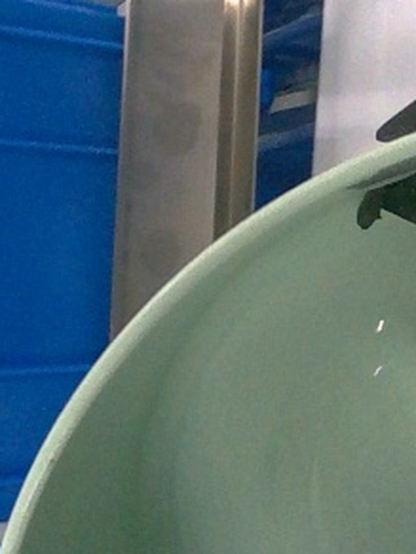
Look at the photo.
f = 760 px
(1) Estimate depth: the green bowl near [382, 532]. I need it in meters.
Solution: 0.114
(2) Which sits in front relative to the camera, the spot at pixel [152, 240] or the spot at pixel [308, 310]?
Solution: spot at pixel [308, 310]
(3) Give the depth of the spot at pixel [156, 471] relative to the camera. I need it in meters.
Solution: 0.101
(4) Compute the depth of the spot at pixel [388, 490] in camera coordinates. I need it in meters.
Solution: 0.112
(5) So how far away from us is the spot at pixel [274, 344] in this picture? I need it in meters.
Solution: 0.103
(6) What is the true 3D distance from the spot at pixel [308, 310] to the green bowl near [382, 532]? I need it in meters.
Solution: 0.037
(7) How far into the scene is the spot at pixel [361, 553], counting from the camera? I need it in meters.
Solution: 0.114
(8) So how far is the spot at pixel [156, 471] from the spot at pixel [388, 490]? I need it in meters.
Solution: 0.035
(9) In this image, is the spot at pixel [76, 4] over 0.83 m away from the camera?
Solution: No.
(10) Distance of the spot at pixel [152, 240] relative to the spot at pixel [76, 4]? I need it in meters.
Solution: 0.156
